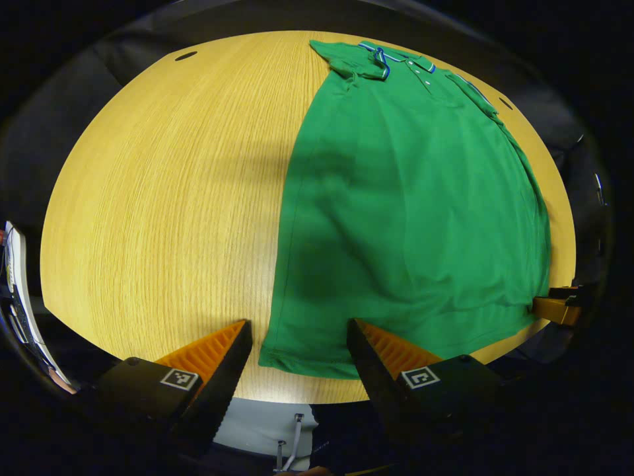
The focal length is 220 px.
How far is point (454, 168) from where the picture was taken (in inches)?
6.54

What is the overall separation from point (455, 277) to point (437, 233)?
0.145 ft

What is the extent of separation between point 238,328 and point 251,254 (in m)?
0.060

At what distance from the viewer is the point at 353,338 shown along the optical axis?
128mm

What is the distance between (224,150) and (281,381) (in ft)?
0.752

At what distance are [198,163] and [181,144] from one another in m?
0.041

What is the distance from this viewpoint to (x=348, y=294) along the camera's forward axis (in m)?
0.143

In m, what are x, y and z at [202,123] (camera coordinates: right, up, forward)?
(-0.115, 0.136, 0.164)

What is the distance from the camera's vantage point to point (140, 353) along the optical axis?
118 mm

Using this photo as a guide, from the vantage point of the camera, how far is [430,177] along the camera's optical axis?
0.162 metres

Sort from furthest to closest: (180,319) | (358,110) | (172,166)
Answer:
(358,110) > (172,166) > (180,319)

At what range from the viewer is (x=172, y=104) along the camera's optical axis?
0.169 meters

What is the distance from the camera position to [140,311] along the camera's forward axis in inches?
4.97

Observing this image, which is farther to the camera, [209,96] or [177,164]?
[209,96]

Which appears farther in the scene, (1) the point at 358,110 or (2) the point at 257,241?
(1) the point at 358,110

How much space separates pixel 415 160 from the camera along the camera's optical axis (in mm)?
164

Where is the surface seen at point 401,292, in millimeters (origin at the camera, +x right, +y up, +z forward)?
(62, -44, 141)

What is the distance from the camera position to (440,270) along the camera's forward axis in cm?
14.5

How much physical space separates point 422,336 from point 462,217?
0.394 ft

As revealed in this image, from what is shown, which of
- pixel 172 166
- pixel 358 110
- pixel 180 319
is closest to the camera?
pixel 180 319

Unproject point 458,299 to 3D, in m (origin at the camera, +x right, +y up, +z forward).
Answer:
(0.120, -0.057, 0.141)

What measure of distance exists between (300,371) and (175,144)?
259mm

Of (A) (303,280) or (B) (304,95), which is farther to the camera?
(B) (304,95)
